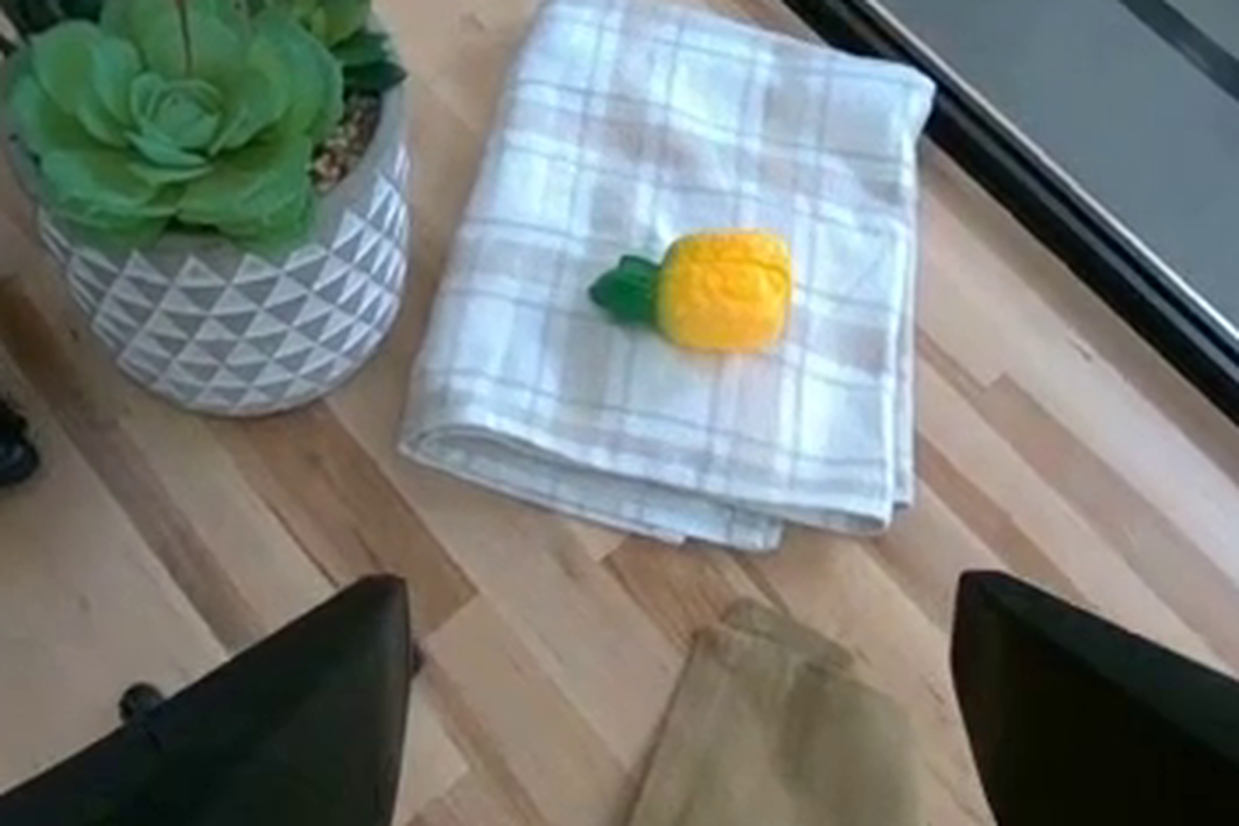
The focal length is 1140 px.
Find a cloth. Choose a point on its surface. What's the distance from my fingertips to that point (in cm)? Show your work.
Where the fingertips would meet: at (700, 617), depth ≈ 10.9 cm
Cloth: at (687, 124), depth ≈ 52.1 cm
Ahead = object depth − fingertip depth = 52.1 − 10.9 = 41.2 cm
Right of the fingertips ≈ 3.4 cm
Down from the fingertips ≈ -15.6 cm
Distance = √(ahead² + right² + down²) = √(41.2² + 3.4² + (-15.6)²) = 44.2 cm
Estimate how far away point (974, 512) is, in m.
0.49
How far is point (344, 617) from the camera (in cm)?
9.5
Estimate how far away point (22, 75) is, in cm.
33.3
